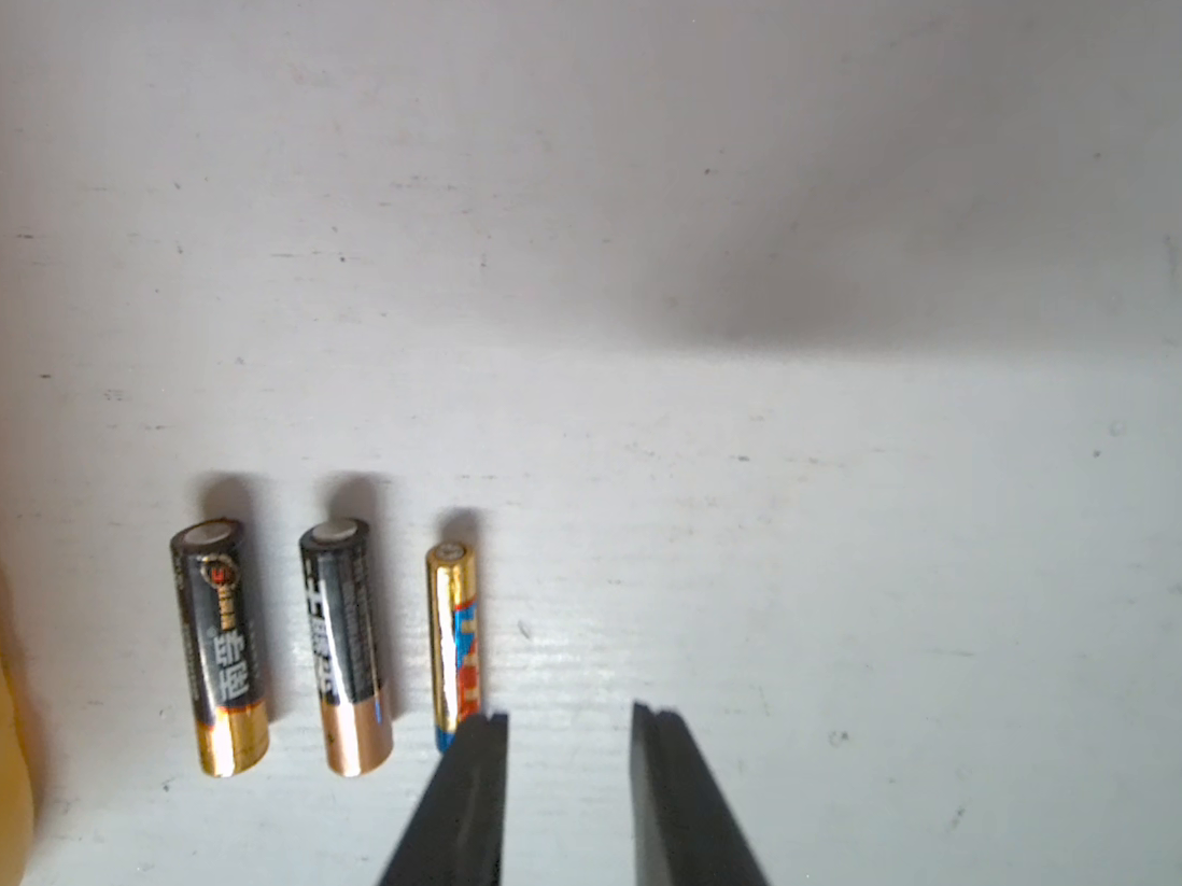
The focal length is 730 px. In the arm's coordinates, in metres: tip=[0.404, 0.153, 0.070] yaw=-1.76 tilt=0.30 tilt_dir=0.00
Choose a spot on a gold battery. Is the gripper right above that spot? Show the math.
Gold battery: pixel (454, 581)
Where the gripper would land: (575, 554)
Gap right in the picture ≈ -0.024 m
Gap up in the picture ≈ -0.003 m
Picture right, in the arm's axes = (cos(yaw), sin(yaw)) = (cos(-1.76), sin(-1.76)) = (-0.188, -0.982)
Picture up, in the arm's axes = (-sin(yaw), cos(yaw)) = (0.982, -0.188)
Move = gap right · picture right + gap up · picture up = -0.024 · (-0.188, -0.982) + (-0.003) · (0.982, -0.188) = (0.002, 0.024) m
Target = tip + move = (0.404, 0.153) + (0.002, 0.024) = (0.406, 0.177) m
Distance to move = √(0.002² + 0.024²) = 0.024 m
Lined up (within 0.02 m)? 0.024 ≥ 0.02, so no
